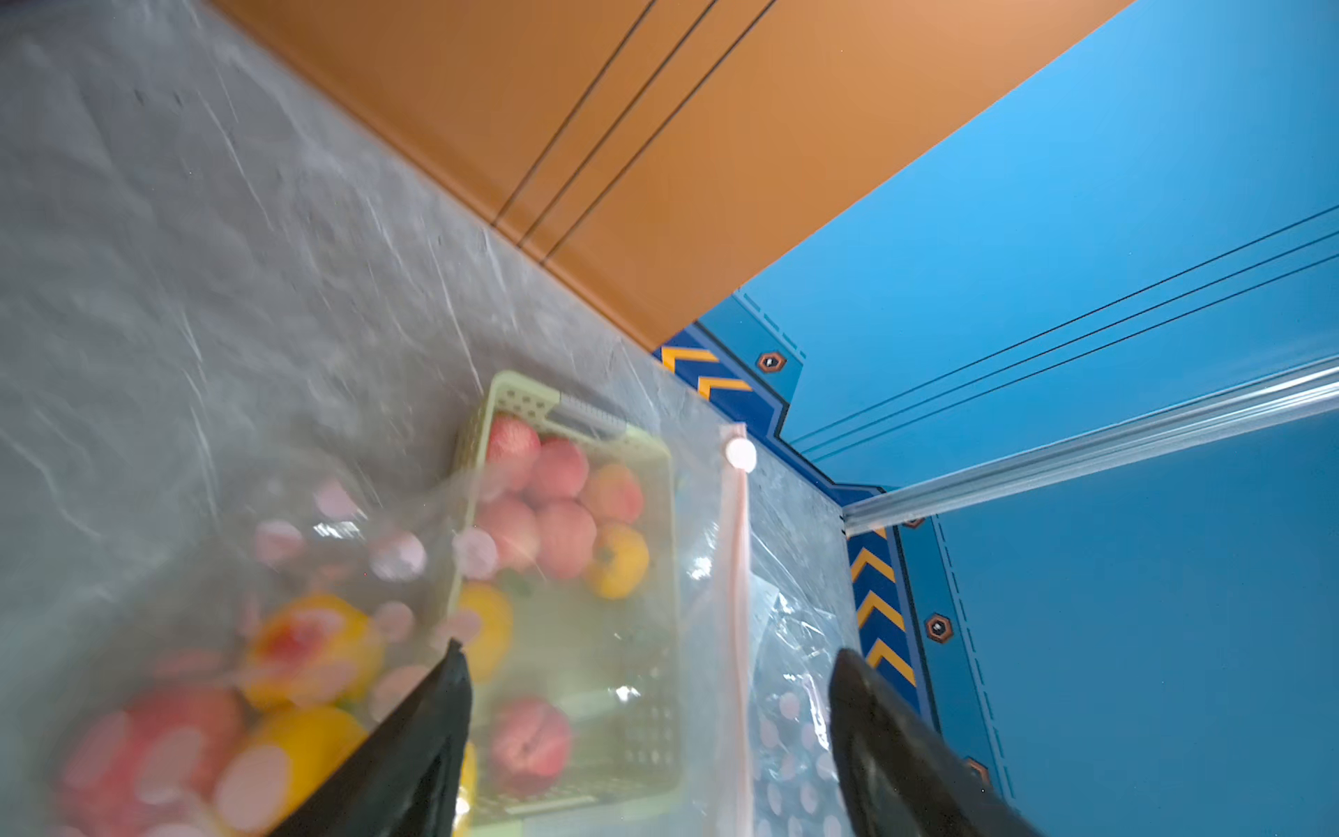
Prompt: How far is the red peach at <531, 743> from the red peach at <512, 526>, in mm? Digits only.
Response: 142

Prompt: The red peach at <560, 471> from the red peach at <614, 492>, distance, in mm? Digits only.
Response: 61

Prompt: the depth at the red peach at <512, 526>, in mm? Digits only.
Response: 369

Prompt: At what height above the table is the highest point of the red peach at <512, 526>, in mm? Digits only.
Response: 65

